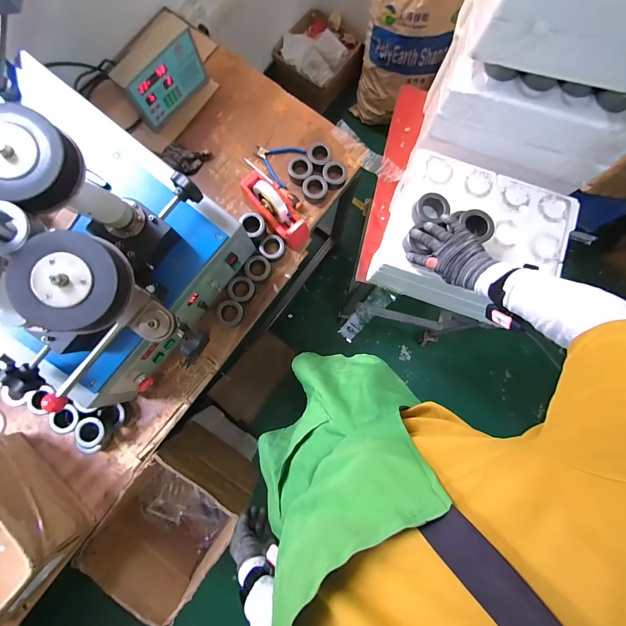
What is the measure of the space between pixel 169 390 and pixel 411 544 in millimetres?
719

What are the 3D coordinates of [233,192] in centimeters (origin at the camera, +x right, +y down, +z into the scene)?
(-22.5, -34.2, 84.9)

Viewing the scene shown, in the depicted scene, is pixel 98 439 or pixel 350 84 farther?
pixel 350 84

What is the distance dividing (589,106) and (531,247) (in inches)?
10.36

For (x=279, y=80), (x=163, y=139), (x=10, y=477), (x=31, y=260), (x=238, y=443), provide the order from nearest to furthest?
(x=31, y=260) < (x=10, y=477) < (x=163, y=139) < (x=238, y=443) < (x=279, y=80)

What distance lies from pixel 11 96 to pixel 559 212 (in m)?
1.159

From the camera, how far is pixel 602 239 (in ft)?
4.969

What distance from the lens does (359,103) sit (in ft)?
4.916

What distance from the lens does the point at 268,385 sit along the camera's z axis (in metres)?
1.404

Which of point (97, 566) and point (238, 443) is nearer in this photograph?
point (97, 566)

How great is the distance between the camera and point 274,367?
1.414 metres

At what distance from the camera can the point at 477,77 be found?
560mm

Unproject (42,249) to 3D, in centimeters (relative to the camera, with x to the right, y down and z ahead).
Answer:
(-35.3, -8.3, 39.2)

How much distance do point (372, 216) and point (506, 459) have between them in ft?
2.296

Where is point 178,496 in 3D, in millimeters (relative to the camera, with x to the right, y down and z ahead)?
(-421, 577, 942)

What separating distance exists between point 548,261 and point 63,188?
34.79 inches

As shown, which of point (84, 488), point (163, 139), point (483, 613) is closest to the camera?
point (483, 613)

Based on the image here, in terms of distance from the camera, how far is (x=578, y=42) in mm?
464

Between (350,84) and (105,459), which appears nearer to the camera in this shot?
(105,459)

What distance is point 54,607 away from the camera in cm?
113.8

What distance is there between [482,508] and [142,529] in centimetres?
111.8

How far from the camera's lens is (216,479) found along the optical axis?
0.804 meters

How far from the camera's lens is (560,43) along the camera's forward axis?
465 millimetres
